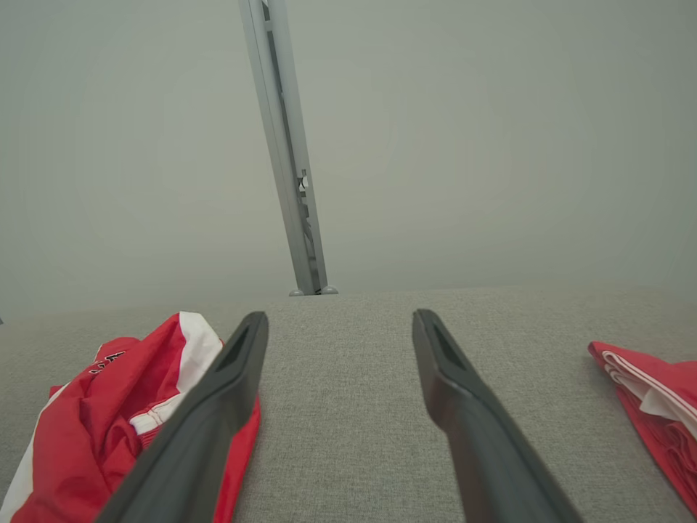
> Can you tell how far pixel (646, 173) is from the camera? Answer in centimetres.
63.5
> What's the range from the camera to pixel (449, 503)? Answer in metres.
0.206
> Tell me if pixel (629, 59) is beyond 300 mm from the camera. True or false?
True.
